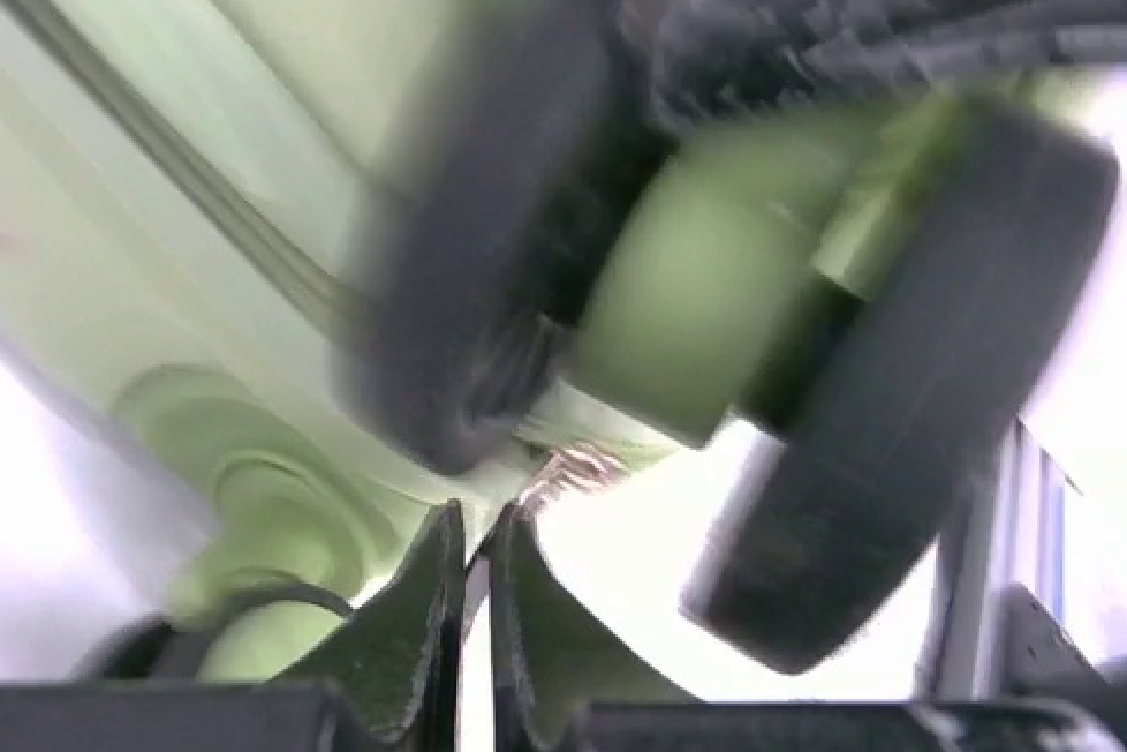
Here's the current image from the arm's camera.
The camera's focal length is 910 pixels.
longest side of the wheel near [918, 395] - 4.6 centimetres
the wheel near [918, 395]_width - 1.3 centimetres
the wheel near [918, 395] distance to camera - 6.2 centimetres
